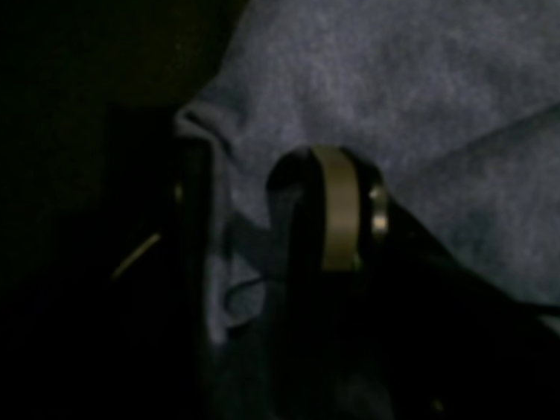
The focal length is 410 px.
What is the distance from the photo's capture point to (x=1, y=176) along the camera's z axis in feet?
0.47

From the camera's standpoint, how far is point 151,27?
0.15m

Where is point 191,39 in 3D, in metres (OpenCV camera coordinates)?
(-0.033, -0.063, 0.147)

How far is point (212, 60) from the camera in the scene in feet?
0.48

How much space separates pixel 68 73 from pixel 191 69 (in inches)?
1.86

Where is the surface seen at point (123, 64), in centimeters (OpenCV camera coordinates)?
(-5.8, -5.4, 14.8)

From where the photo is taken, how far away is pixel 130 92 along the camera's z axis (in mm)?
146

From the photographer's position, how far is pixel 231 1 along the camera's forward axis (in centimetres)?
14.8

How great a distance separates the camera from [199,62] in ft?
0.48

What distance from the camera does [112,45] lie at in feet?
0.49

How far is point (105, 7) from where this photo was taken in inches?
5.95

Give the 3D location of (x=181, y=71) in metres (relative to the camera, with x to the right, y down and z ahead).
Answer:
(-0.036, -0.050, 0.146)

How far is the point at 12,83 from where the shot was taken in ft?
0.49
